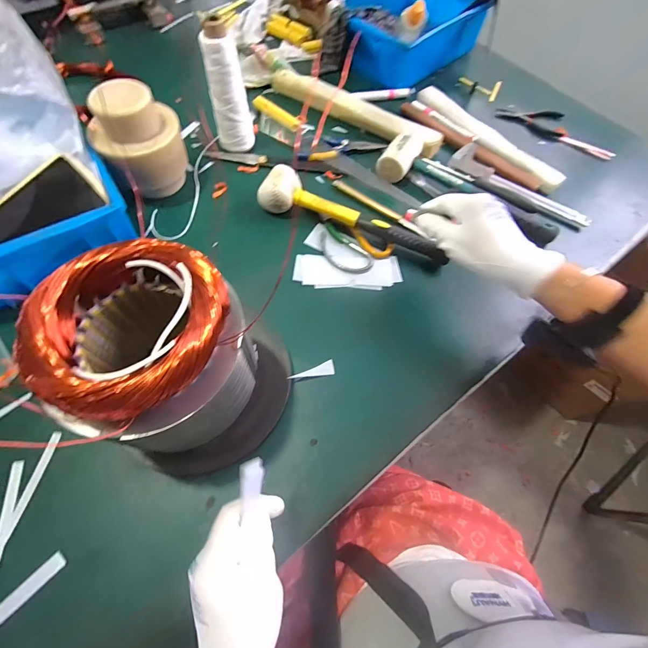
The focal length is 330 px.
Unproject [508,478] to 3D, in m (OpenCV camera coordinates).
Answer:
(0.609, 0.510, 1.102)

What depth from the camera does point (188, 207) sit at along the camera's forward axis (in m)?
0.501

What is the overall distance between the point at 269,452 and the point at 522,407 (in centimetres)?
113.5

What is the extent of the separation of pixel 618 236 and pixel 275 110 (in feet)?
1.980

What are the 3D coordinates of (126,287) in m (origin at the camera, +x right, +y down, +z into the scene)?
(-0.162, -0.030, 0.273)

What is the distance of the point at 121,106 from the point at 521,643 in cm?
64.2

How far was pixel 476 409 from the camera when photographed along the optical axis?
1184 mm

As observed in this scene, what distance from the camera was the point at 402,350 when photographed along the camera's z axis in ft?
1.502

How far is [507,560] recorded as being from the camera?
1.399 feet

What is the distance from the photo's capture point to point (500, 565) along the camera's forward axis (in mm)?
419

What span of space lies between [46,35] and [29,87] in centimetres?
48.5

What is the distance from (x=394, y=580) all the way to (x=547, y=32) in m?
1.566

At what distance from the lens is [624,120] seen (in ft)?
3.178

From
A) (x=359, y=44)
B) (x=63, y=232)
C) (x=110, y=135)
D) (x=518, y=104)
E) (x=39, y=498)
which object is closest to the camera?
(x=39, y=498)

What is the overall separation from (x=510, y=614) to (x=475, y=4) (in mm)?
978

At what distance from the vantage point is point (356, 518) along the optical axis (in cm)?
46.3

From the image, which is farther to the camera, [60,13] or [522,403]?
[522,403]

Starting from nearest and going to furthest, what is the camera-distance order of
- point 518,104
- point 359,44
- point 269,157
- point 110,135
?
point 110,135, point 269,157, point 359,44, point 518,104

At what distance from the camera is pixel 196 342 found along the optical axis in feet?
0.713

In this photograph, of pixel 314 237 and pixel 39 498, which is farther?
pixel 314 237

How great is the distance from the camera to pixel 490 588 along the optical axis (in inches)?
14.17

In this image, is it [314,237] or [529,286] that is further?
[314,237]

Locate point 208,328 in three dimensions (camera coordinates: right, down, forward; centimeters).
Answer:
(-7.8, 0.3, 22.3)
